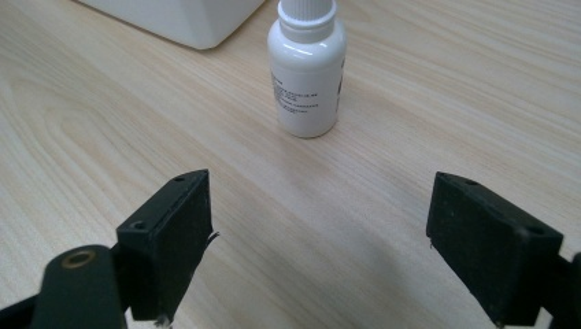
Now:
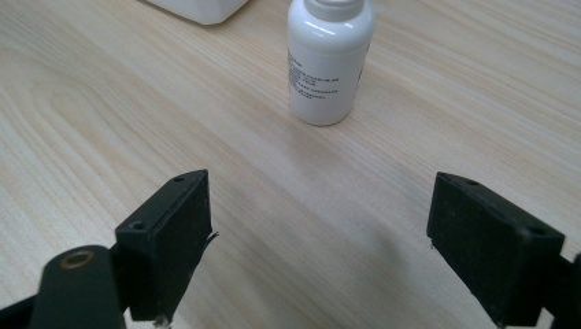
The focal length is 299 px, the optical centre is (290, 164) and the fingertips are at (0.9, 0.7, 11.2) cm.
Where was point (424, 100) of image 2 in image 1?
[405, 110]
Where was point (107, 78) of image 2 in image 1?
[112, 102]
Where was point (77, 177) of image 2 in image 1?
[83, 193]
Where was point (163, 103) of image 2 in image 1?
[162, 123]
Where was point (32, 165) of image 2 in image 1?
[43, 183]
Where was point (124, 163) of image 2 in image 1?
[125, 179]
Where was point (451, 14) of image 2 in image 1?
[430, 28]
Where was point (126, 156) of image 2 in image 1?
[128, 173]
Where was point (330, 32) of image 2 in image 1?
[306, 53]
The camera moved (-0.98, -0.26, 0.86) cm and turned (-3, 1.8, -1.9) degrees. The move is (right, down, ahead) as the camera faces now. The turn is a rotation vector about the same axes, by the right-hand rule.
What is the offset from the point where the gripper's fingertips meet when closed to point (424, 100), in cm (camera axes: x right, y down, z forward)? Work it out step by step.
Match in image 1: (405, 110)
Lens distortion: small
Without the rotation = (405, 110) rotated by (3, -1.8, 1.9) degrees = (397, 98)
Parallax in x = 397 − 424 = -27 px
Pixels from centre = 397 − 290 = 107 px
Depth = (focal length × move right − pixels from centre × move ahead) ÷ parallax = (299 × (-0.98) − 107 × 0.86) ÷ (-27) = (-293.02 − 92.02) ÷ (-27) = -385.04 ÷ (-27) = 14.3 cm
Right of the camera = (x − centre x) × depth ÷ focal length = (424 − 290) × 14.3 ÷ 299 = 6.4 cm
Down from the camera = (y − centre y) × depth ÷ focal length = (100 − 164) × 14.3 ÷ 299 = -3.1 cm
From the fingertips = (right, down, depth) − fingertips = (6.4, -3.1, 14.3) − (0.9, 0.7, 11.2) = (5.5, -3.8, 3.1) cm
Would closing now pinch that exact spot? no
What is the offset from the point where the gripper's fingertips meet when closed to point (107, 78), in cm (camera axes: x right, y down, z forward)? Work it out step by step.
Match in image 1: (112, 102)
Lens distortion: small
Without the rotation = (112, 102) rotated by (3, -1.8, 1.9) degrees = (99, 78)
Parallax in x = 99 − 107 = -8 px, too small to triangulate
Estimated depth ≈ 15.5 cm
Right of the camera = (x − centre x) × depth ÷ focal length = (107 − 290) × 15.5 ÷ 299 = -9.5 cm
Down from the camera = (y − centre y) × depth ÷ focal length = (78 − 164) × 15.5 ÷ 299 = -4.5 cm
From the fingertips = (right, down, depth) − fingertips = (-9.5, -4.5, 15.5) − (0.9, 0.7, 11.2) = (-10.4, -5.2, 4.3) cm
Would closing now pinch that exact spot? no
